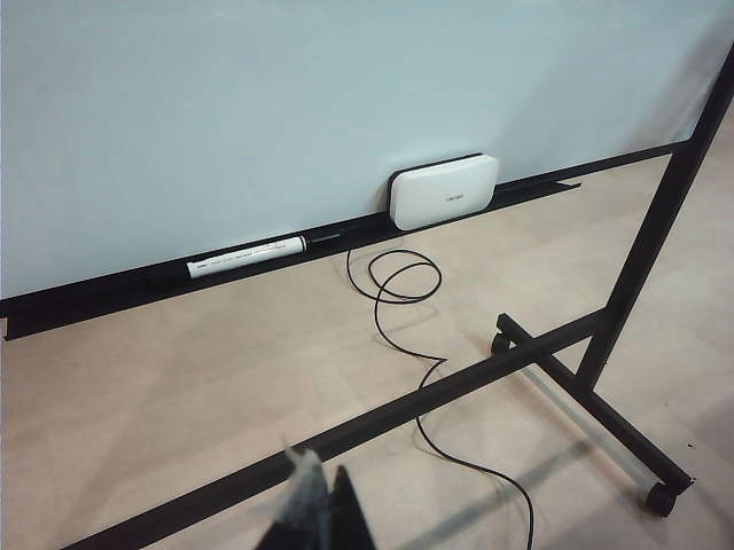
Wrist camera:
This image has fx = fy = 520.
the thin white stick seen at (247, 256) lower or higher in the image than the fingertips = higher
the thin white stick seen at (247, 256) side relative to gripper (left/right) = left
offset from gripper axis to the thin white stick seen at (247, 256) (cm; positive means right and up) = -11.2, -13.3
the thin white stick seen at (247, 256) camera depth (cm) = 47.1
